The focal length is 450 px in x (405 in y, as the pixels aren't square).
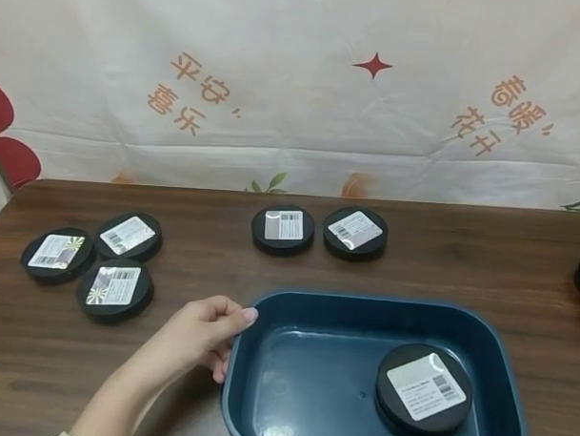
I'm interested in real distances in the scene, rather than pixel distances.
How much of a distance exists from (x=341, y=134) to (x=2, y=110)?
1.472 ft

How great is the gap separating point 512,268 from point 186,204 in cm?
43.4

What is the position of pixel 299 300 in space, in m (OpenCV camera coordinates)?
(0.011, 0.107, 0.548)

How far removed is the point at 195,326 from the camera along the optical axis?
1.316 feet

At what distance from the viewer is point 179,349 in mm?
383

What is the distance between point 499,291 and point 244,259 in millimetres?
306

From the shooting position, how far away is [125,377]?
0.365 meters

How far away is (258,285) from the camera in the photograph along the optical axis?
1.817ft

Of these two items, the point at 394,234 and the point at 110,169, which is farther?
the point at 110,169

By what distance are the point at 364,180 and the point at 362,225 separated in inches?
3.35

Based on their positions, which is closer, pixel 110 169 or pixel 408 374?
pixel 408 374

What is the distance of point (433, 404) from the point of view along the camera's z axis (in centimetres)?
40.2

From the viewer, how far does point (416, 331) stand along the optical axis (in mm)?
507

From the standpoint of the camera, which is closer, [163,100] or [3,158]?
[163,100]

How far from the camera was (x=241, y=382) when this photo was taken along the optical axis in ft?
1.515

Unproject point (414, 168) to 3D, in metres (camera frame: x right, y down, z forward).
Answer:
(0.167, -0.074, 0.605)

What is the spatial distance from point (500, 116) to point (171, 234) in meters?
0.444

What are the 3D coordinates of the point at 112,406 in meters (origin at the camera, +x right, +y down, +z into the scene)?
(-0.131, 0.154, 0.351)

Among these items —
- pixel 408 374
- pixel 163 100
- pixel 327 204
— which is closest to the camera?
pixel 408 374

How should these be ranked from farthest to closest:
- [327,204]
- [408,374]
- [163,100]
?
[327,204], [163,100], [408,374]

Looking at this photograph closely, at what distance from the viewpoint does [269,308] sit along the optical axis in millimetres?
539

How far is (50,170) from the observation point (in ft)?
2.223

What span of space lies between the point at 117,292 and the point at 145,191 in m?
0.201
